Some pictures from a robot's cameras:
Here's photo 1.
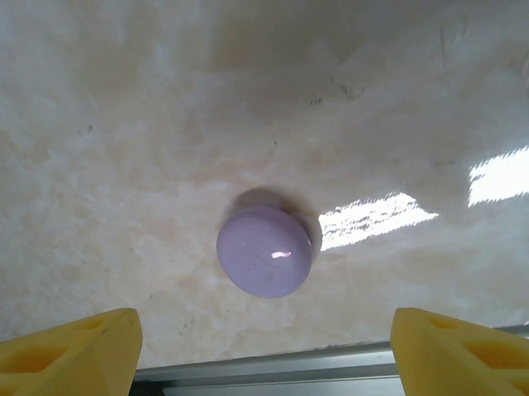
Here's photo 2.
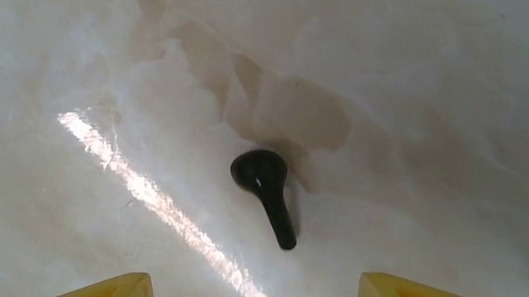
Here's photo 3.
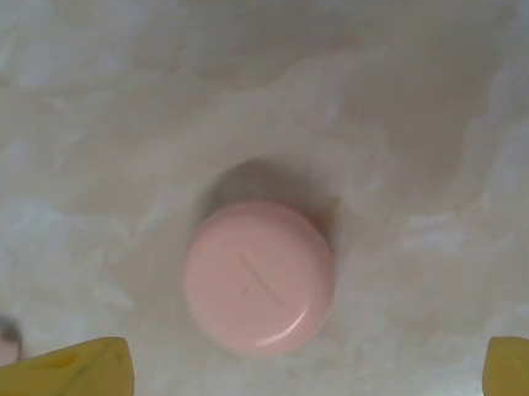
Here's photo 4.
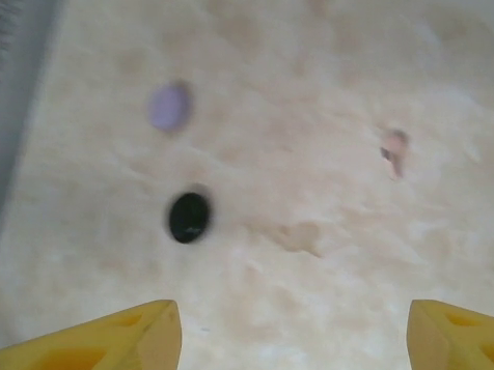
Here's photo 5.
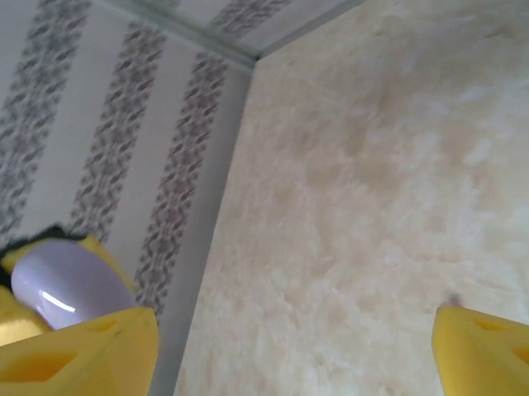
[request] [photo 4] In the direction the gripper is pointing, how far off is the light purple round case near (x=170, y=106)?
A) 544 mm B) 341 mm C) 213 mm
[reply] B)
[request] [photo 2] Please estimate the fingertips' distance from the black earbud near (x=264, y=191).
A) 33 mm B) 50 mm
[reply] A)
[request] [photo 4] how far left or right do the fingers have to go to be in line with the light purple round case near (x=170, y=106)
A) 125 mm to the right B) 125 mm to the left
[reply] B)
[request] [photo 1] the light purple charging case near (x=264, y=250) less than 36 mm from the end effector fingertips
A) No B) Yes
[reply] A)
